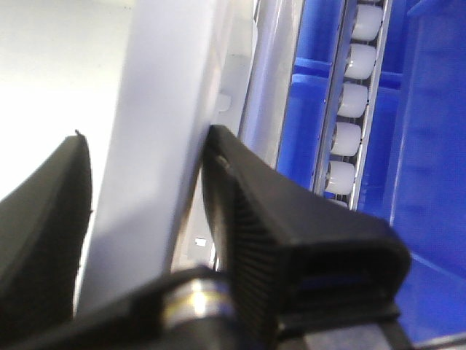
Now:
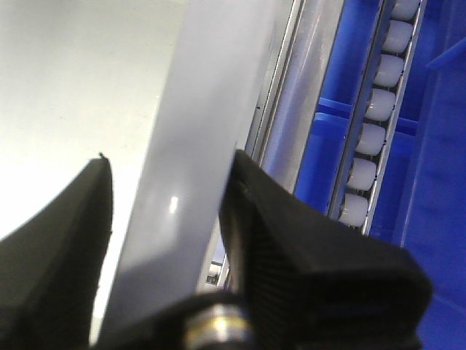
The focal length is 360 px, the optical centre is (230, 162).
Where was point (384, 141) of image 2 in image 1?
[367, 101]
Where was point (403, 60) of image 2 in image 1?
[381, 9]
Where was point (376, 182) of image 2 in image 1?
[361, 146]
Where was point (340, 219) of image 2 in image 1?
[327, 189]
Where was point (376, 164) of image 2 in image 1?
[360, 126]
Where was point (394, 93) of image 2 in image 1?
[374, 47]
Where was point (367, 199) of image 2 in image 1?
[353, 165]
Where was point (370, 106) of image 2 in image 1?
[350, 64]
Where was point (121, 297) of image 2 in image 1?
on the gripper
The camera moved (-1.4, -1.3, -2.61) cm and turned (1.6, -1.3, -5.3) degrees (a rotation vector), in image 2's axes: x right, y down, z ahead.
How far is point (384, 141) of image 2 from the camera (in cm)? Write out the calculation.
Same point in image 1: (367, 101)
Lens distortion: small
Corrected for the turn = (367, 101) rotated by (-1.6, 1.3, 5.3) degrees = (381, 124)
Parallax in y = 124 - 141 = -17 px
Pixels from centre = 124 - 162 = -38 px
Depth = (focal length * move down - pixels from centre * move ahead) / parallax = (360 * (-1.3) - (-38) * (-2.61)) / (-17) = (-468 - 99.18) / (-17) = -567.18 / (-17) = 33.4 cm
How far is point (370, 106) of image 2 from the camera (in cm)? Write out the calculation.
Same point in image 1: (350, 64)
Lens distortion: small
Corrected for the turn = (350, 64) rotated by (-1.6, 1.3, 5.3) degrees = (366, 86)
Parallax in y = 86 - 106 = -20 px
Pixels from centre = 86 - 162 = -76 px
Depth = (focal length * move down - pixels from centre * move ahead) / parallax = (360 * (-1.3) - (-76) * (-2.61)) / (-20) = (-468 - 198.36) / (-20) = -666.36 / (-20) = 33.3 cm
